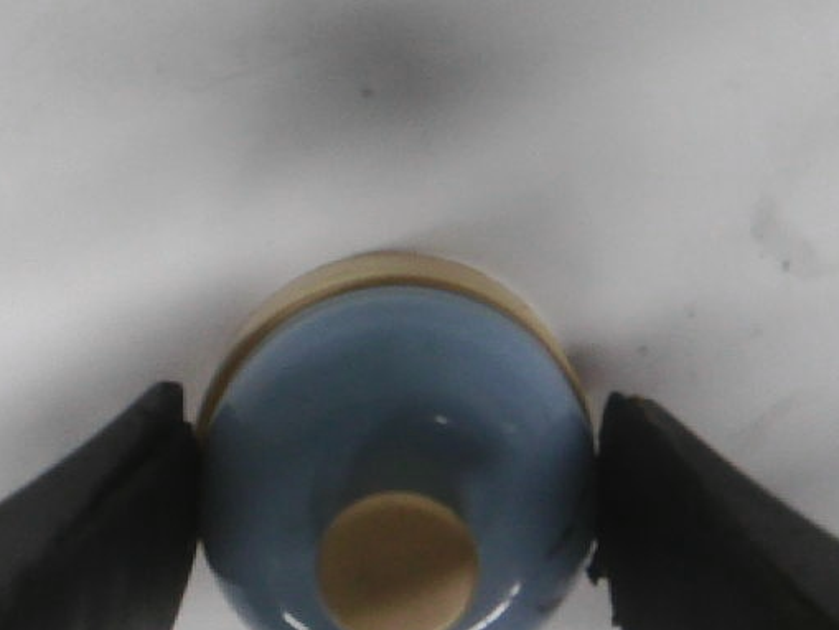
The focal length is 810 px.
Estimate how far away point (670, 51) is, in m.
0.127
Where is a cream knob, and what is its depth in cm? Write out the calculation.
Location: (399, 569)
Edges: (317, 570), (477, 570)
Size in pixels = 477 − 317 = 160 px
True size ≈ 1.8 cm
Depth = focal length × true size / size in pixels = 810 × 1.8 / 160 = 9.1 cm
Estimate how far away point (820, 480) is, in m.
0.140
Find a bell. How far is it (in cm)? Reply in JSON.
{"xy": [399, 477], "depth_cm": 9.8}
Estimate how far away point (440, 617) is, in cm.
9.4
